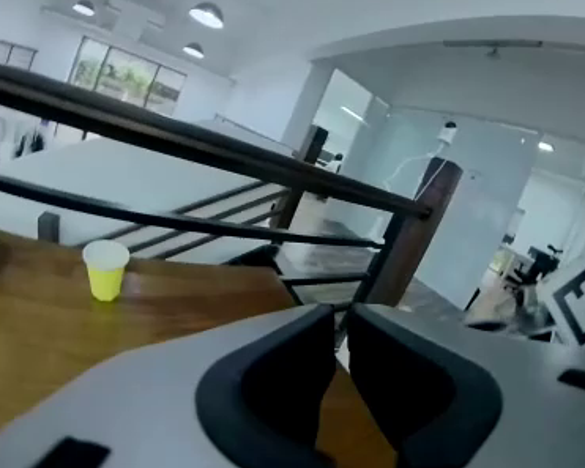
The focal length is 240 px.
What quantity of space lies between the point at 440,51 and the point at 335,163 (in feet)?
8.61

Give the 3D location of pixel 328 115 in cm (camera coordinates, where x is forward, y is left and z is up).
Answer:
(368.5, -56.9, 200.4)

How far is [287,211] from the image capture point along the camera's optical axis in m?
2.49

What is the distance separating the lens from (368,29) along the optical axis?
5.231 feet

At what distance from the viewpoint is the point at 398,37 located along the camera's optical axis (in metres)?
1.43

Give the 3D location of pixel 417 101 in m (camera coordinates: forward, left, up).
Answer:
(3.072, -1.952, 2.102)

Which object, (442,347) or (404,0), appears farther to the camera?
(404,0)

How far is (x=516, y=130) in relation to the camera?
2.05m

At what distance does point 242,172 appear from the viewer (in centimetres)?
62.7

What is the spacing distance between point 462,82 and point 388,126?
1567 mm

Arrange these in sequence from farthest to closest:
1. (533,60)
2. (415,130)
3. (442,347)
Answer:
(415,130)
(533,60)
(442,347)

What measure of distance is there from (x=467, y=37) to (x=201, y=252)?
2860 millimetres

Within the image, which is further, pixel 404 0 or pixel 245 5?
pixel 245 5

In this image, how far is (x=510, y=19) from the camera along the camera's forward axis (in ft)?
2.06

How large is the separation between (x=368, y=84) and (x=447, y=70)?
1325mm

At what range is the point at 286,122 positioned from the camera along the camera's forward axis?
317.3cm

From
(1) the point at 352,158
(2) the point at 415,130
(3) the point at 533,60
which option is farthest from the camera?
(1) the point at 352,158

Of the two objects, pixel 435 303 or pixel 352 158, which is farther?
pixel 352 158

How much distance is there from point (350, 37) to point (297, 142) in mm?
1706

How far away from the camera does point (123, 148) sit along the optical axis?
1.75m

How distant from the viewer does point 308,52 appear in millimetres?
2675

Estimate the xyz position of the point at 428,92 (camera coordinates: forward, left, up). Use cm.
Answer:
(285.1, -204.5, 216.7)

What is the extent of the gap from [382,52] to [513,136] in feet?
7.51
